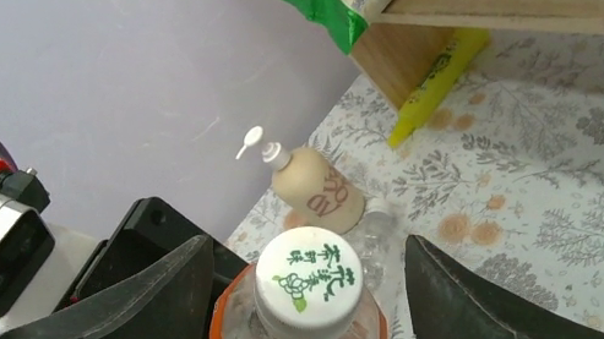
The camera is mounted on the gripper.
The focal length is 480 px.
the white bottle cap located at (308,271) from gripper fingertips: 8 millimetres
